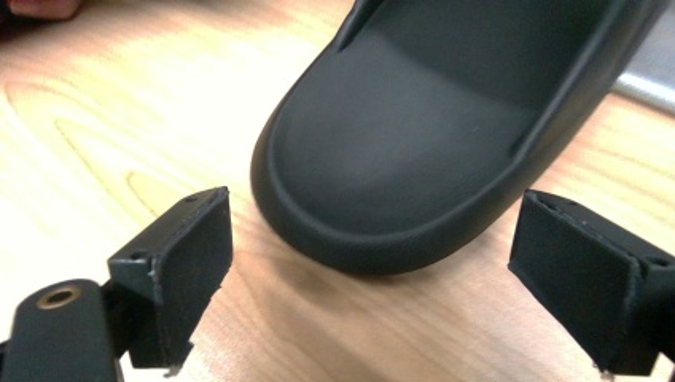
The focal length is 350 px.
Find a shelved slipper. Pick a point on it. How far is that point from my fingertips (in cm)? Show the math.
Where the fingertips would meet: at (364, 210), depth ~ 11.2 cm
Shelved slipper: at (446, 96), depth ~ 13.7 cm
Ahead = object depth - fingertip depth = 13.7 - 11.2 = 2.5 cm
Right of the fingertips ~ 3.5 cm
Down from the fingertips ~ -4.4 cm
Total distance = sqrt(ahead**2 + right**2 + down**2) = sqrt(2.5**2 + 3.5**2 + (-4.4)**2) = 6.2 cm
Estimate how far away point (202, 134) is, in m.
0.15
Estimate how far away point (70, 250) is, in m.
0.12
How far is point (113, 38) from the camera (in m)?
0.18
